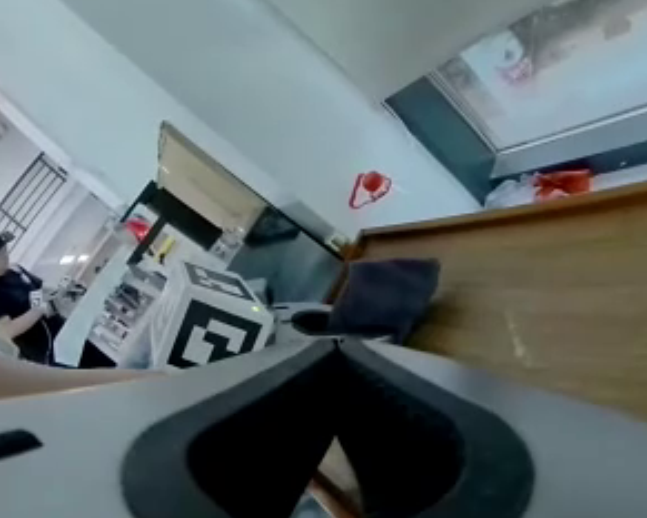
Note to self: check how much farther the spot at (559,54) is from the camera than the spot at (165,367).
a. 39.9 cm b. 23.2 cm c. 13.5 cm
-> a
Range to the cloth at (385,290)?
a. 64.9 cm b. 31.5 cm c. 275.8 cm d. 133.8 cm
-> b
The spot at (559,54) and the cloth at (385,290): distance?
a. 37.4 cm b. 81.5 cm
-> b
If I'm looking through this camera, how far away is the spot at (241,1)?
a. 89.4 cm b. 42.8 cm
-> b
